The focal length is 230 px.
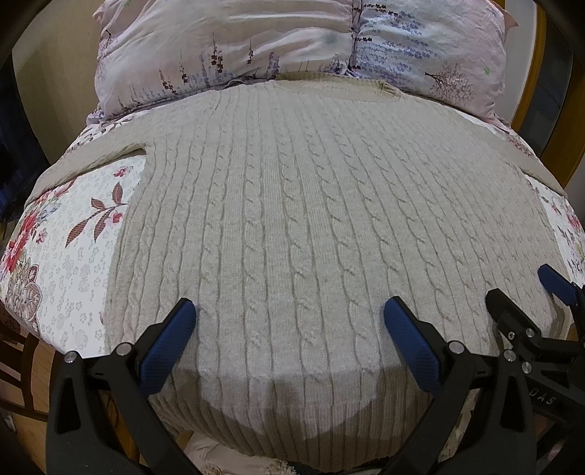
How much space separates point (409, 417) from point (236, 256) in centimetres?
13.6

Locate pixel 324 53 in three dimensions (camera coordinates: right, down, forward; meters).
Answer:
(0.055, -0.311, 0.286)

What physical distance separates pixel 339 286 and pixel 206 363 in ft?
0.272

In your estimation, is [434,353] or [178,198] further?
[178,198]

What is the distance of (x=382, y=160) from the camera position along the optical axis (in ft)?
0.620

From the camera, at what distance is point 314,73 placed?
0.313m

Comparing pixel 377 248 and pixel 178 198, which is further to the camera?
pixel 178 198

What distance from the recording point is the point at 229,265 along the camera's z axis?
0.422ft

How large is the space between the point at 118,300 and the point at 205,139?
0.175 meters

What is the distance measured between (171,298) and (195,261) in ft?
0.090

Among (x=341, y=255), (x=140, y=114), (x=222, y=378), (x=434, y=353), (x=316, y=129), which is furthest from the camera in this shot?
(x=140, y=114)

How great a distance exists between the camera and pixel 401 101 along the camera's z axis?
0.981 ft

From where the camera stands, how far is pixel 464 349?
0.059m

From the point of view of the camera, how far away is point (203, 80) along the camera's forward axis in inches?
11.89

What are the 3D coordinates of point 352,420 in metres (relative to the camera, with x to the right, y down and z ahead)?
(0.029, 0.089, 0.081)

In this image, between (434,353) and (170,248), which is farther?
(170,248)

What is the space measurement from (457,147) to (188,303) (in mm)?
334

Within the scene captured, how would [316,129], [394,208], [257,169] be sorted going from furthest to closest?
[316,129], [257,169], [394,208]

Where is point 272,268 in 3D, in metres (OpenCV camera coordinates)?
(-0.011, 0.018, 0.128)

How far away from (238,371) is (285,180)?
0.133 m

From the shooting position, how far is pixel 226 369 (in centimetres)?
9.6

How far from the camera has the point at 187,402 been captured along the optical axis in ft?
0.274

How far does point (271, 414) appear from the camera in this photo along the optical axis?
84 mm
